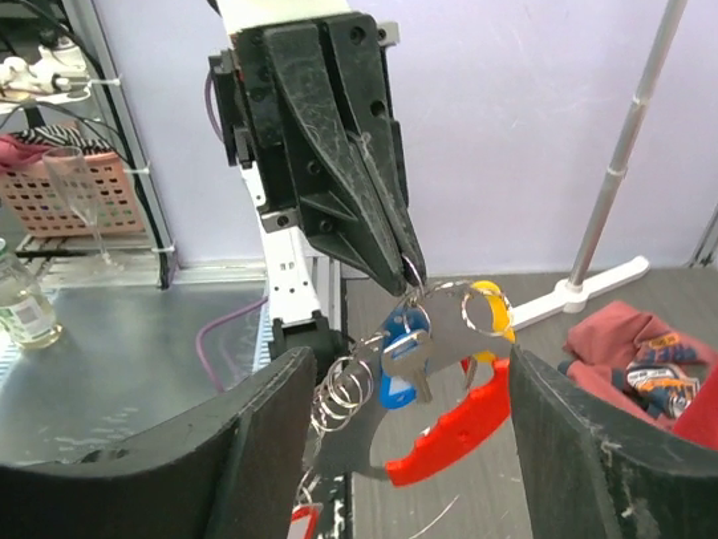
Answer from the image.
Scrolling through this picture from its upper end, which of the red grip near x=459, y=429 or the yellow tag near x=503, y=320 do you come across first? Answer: the yellow tag
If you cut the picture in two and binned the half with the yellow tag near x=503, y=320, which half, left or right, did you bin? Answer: right
